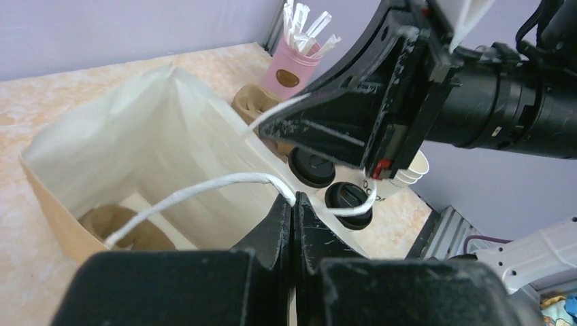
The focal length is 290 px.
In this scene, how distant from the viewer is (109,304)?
0.030m

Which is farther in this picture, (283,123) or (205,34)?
(205,34)

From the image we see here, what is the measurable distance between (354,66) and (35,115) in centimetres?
54.6

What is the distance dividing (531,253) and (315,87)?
0.429m

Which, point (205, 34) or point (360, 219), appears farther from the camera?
point (205, 34)

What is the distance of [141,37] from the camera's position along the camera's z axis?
61.8cm

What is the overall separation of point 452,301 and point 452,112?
15.7 cm

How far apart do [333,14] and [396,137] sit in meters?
0.745

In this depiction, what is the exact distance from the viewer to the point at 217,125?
9.40 inches

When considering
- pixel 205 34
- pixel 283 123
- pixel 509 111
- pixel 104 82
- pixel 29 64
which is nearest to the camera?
pixel 509 111

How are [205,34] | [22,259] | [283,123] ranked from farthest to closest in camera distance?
1. [205,34]
2. [22,259]
3. [283,123]

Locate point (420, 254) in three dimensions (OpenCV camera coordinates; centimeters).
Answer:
(28.5, 20.5, 65.7)

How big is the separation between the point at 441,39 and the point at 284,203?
10.8 cm

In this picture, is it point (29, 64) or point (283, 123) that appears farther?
point (29, 64)

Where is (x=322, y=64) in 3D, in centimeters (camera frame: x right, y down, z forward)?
(8.7, -29.6, 88.3)

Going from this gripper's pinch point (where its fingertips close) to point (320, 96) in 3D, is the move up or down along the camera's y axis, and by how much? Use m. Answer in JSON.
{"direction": "up", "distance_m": 0.062}

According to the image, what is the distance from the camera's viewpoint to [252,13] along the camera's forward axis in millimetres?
810

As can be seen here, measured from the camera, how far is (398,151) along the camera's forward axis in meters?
0.178

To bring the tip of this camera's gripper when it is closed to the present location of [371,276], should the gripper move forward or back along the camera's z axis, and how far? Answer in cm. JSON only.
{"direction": "back", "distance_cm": 11.7}

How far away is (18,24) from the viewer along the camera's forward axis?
1.484 ft

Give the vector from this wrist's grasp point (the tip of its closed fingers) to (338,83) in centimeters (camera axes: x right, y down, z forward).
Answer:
(2.7, -6.7, 2.8)

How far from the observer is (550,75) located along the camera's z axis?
0.516 ft

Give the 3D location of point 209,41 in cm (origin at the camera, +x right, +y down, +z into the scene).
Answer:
(-22.1, -32.0, 77.0)

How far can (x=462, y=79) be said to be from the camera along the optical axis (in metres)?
0.158

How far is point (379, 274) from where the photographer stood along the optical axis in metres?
0.032

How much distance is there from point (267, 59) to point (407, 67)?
781 mm

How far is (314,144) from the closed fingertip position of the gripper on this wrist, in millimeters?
74
